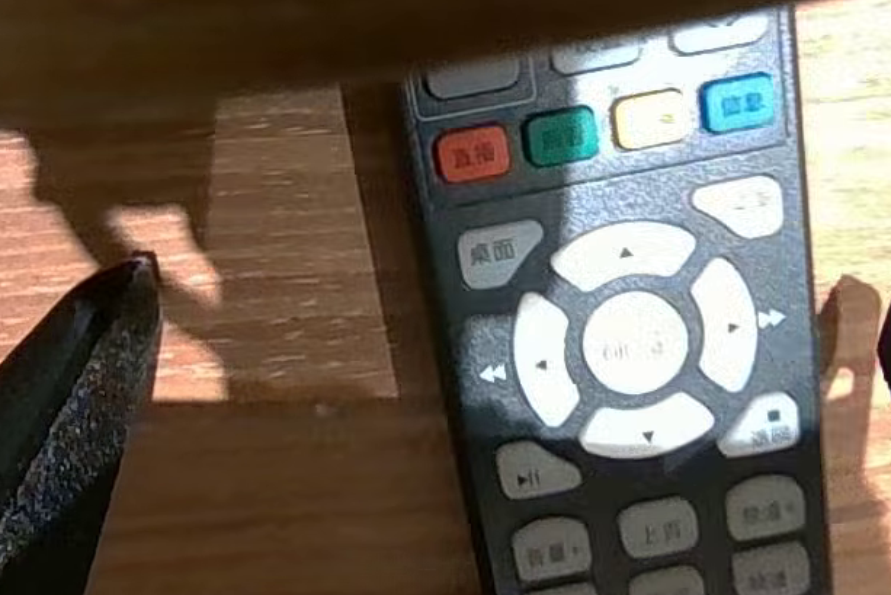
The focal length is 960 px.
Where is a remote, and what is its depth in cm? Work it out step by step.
Pixel: (605, 153)
Edge pixels: (459, 453), (817, 426)
Size in the image = sqrt((817 - 459)^2 + (453 - 426)^2) = 359 px
Real size: about 4.7 cm
Depth = focal length * real size / size in the image = 960 * 4.7 / 359 = 12.6 cm
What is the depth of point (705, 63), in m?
0.11
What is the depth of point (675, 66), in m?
0.11
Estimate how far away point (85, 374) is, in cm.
9.6
